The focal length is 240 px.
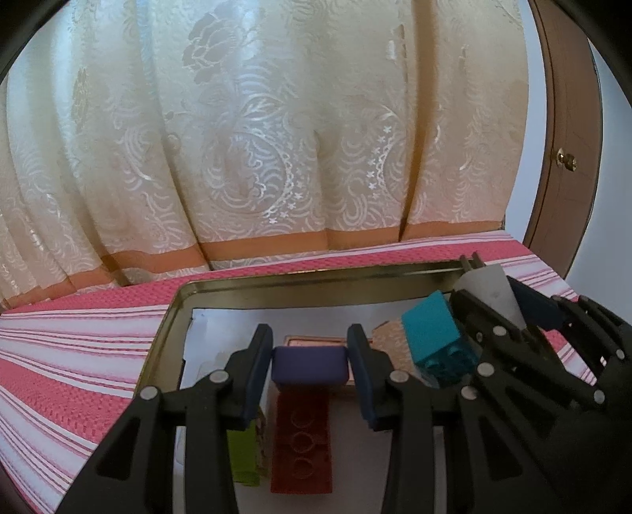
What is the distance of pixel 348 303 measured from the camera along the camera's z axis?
0.718 feet

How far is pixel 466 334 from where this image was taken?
0.366 feet

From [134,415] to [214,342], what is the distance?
0.461 feet

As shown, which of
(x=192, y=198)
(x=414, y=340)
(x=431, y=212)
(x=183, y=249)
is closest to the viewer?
(x=414, y=340)

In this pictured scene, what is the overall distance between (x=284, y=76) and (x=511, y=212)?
509 millimetres

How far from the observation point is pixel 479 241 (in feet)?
1.079

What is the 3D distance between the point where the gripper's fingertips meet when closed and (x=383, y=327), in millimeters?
57

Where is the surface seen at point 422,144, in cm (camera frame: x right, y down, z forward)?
(13.5, -15.0, 23.8)

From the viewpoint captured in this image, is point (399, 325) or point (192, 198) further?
point (192, 198)

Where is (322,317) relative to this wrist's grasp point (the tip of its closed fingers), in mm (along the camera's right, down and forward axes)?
(12, 7, 79)

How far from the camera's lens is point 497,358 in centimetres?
7.2

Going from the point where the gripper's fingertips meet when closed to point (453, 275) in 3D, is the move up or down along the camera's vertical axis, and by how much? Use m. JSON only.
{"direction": "up", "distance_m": 0.030}

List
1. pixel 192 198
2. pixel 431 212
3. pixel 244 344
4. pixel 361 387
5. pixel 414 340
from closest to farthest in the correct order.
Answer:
pixel 361 387
pixel 414 340
pixel 244 344
pixel 192 198
pixel 431 212

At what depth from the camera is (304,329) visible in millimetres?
200

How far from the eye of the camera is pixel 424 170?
0.254 metres

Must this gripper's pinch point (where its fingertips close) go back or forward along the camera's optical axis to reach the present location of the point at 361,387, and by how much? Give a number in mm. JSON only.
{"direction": "back", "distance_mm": 48}

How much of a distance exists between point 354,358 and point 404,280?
134 millimetres

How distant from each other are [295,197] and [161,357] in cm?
20.2

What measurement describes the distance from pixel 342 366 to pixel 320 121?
234mm

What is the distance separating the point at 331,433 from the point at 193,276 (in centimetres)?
23.8

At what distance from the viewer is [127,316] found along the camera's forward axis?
0.222 m

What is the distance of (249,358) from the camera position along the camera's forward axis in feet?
0.292

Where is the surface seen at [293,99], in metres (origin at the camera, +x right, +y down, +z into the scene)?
(-0.014, -0.158, 0.183)

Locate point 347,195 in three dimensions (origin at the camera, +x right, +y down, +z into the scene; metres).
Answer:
(0.045, -0.089, 0.273)

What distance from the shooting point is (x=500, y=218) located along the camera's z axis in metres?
0.346

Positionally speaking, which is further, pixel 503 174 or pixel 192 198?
pixel 503 174

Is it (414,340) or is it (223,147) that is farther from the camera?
(223,147)
